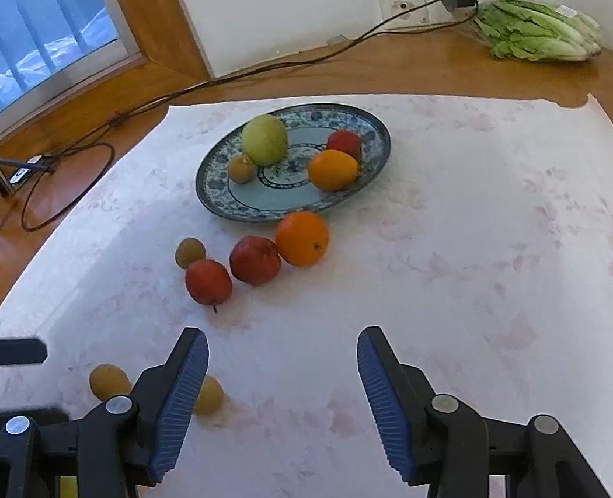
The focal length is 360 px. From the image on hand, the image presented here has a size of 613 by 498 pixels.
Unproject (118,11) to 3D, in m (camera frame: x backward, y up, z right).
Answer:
(-0.484, 0.434, -0.335)

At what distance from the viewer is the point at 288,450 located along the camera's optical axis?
0.164 meters

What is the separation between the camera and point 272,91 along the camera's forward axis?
48.1cm

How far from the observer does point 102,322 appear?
0.248 meters

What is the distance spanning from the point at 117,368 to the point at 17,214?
0.464 metres

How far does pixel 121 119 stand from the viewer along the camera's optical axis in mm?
566

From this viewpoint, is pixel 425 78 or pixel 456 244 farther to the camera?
pixel 425 78

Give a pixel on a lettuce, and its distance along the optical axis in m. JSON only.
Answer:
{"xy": [541, 38], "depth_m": 0.370}

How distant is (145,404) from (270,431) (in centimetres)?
11.5

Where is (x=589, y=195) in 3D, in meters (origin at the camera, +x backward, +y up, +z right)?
(-0.214, 0.040, 0.221)

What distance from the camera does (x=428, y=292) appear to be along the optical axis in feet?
0.681

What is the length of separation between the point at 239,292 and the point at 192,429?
9.7 cm

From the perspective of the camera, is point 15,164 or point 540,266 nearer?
point 540,266

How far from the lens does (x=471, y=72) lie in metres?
0.401

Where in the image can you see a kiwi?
(191,252)

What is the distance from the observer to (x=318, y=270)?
23.9 centimetres

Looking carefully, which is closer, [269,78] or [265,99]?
[265,99]

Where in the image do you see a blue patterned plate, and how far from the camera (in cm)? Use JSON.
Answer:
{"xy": [226, 201], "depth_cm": 29.8}

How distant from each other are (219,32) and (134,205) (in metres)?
0.378

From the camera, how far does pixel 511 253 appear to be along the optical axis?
8.15 inches
